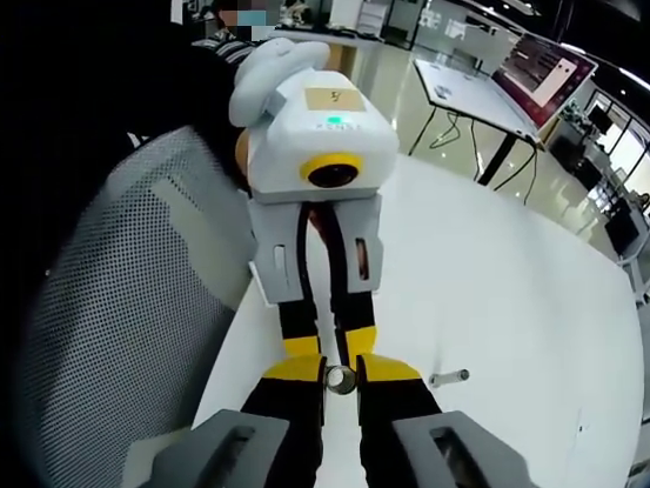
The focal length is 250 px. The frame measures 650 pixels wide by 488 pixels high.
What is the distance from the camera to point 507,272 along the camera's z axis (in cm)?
32.3

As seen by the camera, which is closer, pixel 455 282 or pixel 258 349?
pixel 258 349

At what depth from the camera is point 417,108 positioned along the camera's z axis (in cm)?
239.9

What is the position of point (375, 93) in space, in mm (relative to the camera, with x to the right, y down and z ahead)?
(576, -1763, 2494)

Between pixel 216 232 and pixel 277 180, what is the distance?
0.568 ft

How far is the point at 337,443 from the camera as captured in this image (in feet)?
0.595

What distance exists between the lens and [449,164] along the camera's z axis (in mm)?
1809

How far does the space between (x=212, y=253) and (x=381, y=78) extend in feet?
12.288

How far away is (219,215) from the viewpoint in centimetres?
25.0

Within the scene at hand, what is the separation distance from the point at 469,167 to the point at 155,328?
231.4cm

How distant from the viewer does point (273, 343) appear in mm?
236

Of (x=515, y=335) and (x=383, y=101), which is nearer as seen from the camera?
(x=515, y=335)

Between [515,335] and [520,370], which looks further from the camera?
[515,335]

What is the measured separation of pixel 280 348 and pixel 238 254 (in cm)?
12.1

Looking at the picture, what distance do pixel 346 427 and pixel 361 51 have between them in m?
2.378

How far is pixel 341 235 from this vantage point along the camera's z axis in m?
0.152

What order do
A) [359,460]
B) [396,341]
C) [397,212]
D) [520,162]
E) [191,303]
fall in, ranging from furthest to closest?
[520,162] > [397,212] > [396,341] > [191,303] > [359,460]

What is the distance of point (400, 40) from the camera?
13.024ft

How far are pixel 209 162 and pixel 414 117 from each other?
8.555ft

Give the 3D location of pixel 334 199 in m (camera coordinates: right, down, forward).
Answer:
(0.005, -0.026, 0.145)

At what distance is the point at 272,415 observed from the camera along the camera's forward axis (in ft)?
0.199

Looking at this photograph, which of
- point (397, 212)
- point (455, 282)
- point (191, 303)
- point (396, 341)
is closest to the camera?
point (191, 303)

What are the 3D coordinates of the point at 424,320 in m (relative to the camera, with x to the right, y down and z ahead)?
(0.117, 0.090, 0.268)
